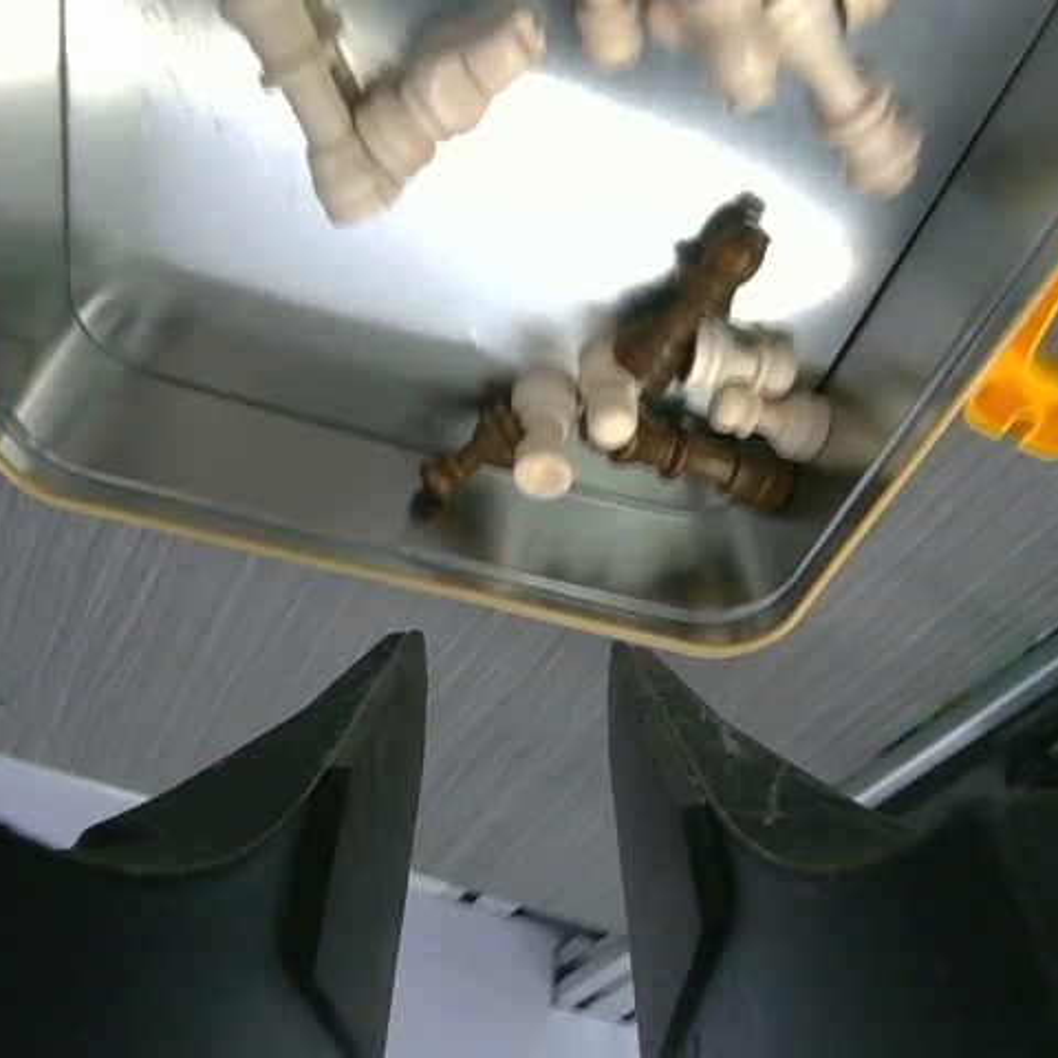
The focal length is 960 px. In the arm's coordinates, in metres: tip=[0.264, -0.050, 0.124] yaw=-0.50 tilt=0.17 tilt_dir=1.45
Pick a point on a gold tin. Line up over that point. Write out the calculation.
Gold tin: pixel (102, 221)
Spot straight below the gripper: (541, 321)
Error right in the image ≈ -0.099 m
Error up in the image ≈ 0.025 m
Image right, in the arm's axes = (cos(yaw), sin(yaw)) = (cos(-0.50), sin(-0.50)) = (0.878, -0.479)
Image up, in the arm's axes = (-sin(yaw), cos(yaw)) = (0.479, 0.878)
Move = error right · image right + error up · image up = -0.099 · (0.878, -0.479) + 0.025 · (0.479, 0.878) = (-0.075, 0.069) m
New position = tip + move = (0.264, -0.050) + (-0.075, 0.069) = (0.189, 0.019) m
Distance to move = √((-0.075)² + 0.069²) = 0.102 m
Lined up to begin with (within 0.02 m)? 0.102 ≥ 0.02, so no
